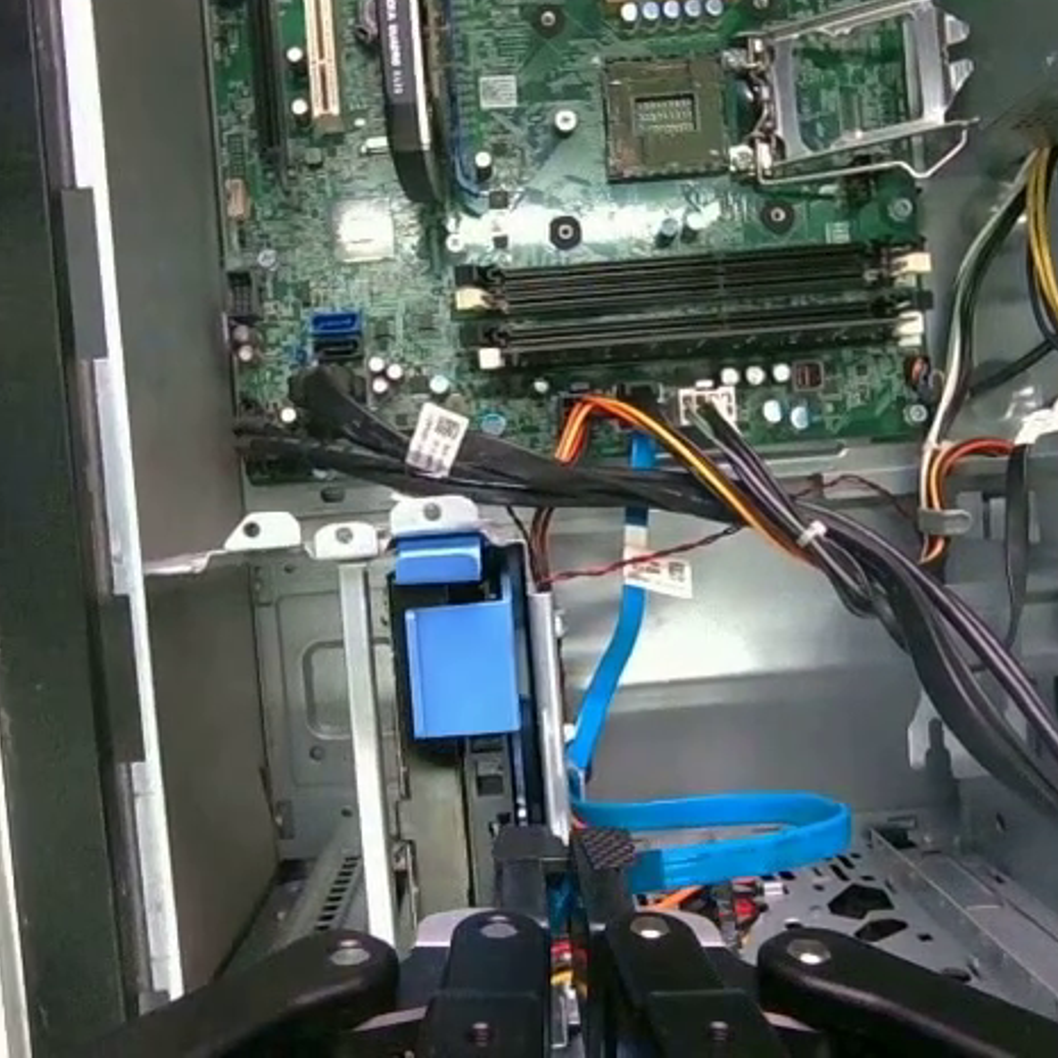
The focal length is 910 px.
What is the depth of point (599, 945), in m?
0.119
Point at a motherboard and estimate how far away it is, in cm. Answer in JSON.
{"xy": [508, 199], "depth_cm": 31.8}
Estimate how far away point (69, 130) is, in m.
0.167
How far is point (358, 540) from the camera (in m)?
0.178
